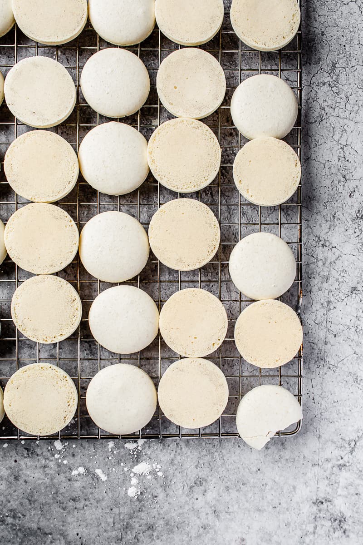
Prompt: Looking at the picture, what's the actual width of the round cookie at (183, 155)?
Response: ~4.2 centimeters

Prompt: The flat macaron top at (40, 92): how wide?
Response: ~4.2 centimeters

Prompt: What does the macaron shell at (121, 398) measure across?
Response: ~4.0 centimeters

